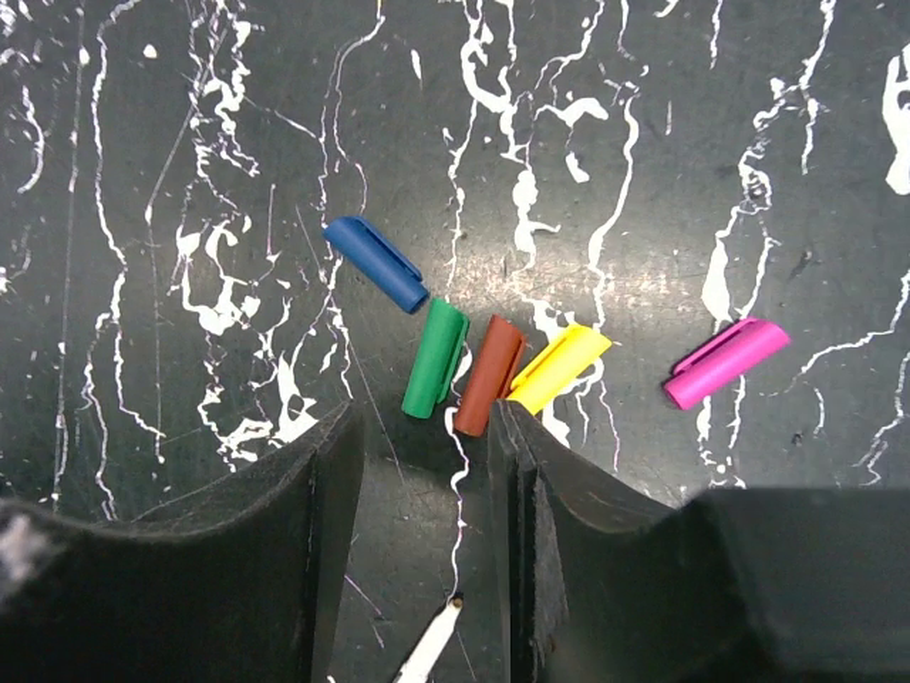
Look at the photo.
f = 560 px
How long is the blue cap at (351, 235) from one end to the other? about 1.6 inches
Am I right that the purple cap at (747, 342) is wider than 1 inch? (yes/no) no
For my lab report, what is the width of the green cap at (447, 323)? about 0.6 inches
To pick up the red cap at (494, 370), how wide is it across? about 0.5 inches
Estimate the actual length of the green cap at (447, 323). about 1.6 inches
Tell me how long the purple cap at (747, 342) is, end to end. about 1.6 inches
